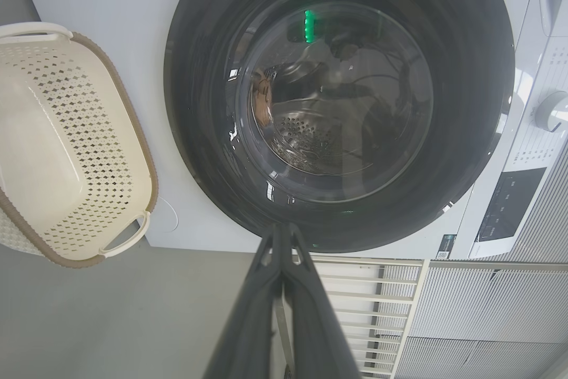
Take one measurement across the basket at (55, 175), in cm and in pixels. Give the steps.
True size ≈ 27.3 cm
Endpoints: (55, 24), (55, 262)
Size in pixels = 262 - 24 = 238 px
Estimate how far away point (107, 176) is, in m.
0.450
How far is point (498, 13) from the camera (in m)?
0.263
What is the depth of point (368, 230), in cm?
43.4
